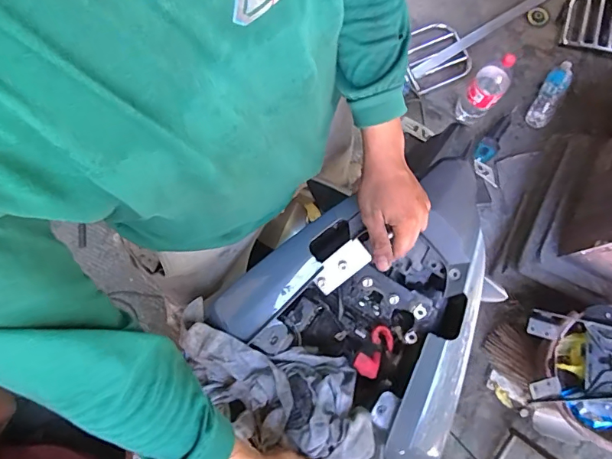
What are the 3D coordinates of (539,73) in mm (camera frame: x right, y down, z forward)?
(851, -567, 1585)

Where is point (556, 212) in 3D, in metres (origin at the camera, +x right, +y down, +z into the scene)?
(0.770, -0.053, 1.338)

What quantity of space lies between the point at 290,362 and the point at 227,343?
9.5 centimetres

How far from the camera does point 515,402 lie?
1364 mm

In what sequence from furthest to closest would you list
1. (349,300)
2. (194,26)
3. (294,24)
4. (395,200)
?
1. (349,300)
2. (395,200)
3. (294,24)
4. (194,26)

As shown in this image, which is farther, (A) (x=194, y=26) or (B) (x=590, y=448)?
(B) (x=590, y=448)

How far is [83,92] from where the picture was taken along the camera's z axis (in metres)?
0.214

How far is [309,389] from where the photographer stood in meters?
0.590

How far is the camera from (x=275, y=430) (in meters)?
0.592

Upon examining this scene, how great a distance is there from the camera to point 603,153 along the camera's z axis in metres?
1.283

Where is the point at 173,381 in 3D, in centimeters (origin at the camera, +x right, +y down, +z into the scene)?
(-13.1, 15.0, 43.0)

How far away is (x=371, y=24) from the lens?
465 millimetres

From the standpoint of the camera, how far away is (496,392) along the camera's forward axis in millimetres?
1394

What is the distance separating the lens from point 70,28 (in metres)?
0.197

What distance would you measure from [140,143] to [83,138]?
0.120 feet

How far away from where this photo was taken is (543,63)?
62.41 inches

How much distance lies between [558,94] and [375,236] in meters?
1.361

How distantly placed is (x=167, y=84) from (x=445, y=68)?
1585mm

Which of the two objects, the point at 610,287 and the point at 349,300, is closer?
the point at 349,300

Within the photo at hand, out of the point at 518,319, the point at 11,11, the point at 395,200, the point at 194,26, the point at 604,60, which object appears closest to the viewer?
the point at 11,11

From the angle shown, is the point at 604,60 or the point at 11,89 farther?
the point at 604,60

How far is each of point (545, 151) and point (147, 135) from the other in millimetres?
1579

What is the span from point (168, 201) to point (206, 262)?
0.255 meters
